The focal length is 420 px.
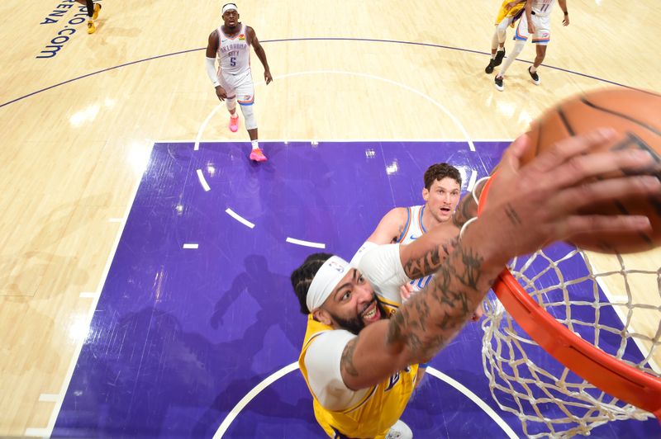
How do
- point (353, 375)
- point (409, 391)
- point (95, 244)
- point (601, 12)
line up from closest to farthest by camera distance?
point (353, 375)
point (409, 391)
point (95, 244)
point (601, 12)

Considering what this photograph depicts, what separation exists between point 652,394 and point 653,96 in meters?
0.95

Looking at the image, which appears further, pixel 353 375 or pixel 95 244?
pixel 95 244

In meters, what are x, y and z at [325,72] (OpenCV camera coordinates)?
(-0.10, -2.64, 7.51)

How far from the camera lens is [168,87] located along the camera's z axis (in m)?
7.07

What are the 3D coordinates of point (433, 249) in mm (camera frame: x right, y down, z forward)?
(461, 135, 1883)

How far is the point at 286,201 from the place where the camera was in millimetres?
5164

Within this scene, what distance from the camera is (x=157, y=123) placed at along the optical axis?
20.6ft

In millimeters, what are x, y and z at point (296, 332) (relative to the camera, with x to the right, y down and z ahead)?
(-324, 1065, 3967)

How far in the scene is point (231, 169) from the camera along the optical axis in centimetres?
558

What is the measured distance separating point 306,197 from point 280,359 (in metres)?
2.10

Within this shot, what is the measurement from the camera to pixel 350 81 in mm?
7289

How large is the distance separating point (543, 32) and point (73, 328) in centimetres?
765

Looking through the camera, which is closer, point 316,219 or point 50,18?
point 316,219

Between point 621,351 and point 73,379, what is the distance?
397 cm

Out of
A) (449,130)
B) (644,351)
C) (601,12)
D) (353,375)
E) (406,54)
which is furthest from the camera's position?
(601,12)

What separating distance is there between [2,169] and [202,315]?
3739 millimetres

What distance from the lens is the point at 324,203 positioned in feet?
16.9

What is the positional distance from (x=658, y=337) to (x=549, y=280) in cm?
278

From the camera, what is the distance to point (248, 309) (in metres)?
4.14

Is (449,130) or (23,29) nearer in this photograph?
(449,130)

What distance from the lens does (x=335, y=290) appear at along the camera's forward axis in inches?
82.5

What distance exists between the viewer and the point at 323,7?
9867mm
